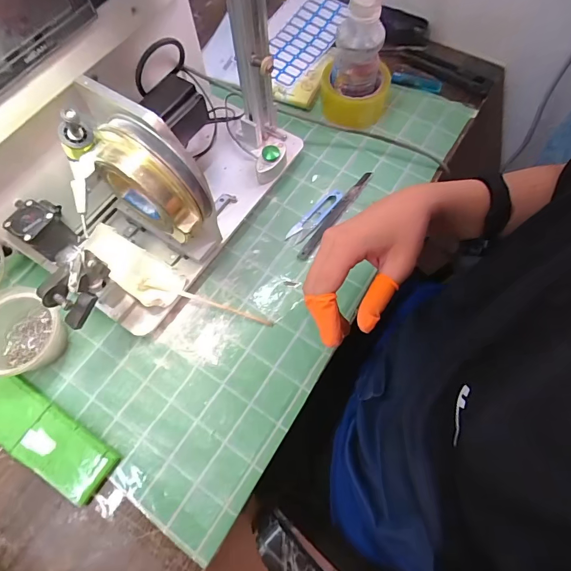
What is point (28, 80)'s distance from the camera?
12.44 inches

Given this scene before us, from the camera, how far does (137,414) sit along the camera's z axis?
423 mm

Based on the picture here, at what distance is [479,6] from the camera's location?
57.8 centimetres

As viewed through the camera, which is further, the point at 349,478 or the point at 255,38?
the point at 349,478

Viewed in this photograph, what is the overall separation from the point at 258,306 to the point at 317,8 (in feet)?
1.718

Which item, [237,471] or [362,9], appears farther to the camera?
[362,9]

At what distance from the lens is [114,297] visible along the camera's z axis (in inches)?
17.15

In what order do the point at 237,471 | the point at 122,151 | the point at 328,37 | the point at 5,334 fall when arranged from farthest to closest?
the point at 328,37, the point at 5,334, the point at 237,471, the point at 122,151

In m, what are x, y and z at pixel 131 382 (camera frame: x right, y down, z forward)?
(-0.178, 0.112, 0.436)

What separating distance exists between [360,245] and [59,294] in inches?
10.72

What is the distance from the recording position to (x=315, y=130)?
56.6 centimetres

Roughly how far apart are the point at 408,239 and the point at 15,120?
0.356 metres

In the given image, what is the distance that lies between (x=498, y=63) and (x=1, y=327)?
0.817m

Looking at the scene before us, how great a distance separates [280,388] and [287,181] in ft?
0.928

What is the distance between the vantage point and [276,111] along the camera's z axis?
534 millimetres

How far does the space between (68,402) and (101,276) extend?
0.169 metres

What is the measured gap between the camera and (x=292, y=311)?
1.516 ft

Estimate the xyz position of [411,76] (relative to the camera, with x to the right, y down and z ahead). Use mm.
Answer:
(201, -333, 602)

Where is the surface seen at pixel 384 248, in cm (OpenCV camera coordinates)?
(8.7, -3.2, 33.0)

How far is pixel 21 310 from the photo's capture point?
46.2 cm

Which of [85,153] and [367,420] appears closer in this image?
[85,153]

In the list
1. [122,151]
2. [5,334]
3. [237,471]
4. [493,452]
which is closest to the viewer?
[493,452]

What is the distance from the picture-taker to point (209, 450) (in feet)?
1.330
